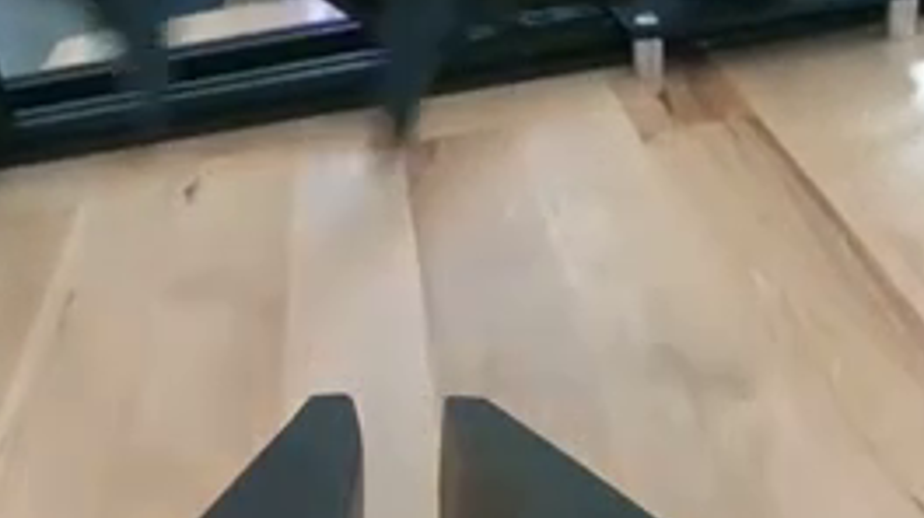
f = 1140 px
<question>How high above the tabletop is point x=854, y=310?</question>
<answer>Its height is 0 mm.</answer>
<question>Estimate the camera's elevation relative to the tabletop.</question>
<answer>The camera is at 204 mm.</answer>
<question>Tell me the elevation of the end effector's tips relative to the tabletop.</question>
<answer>The tips are 132 mm up.</answer>
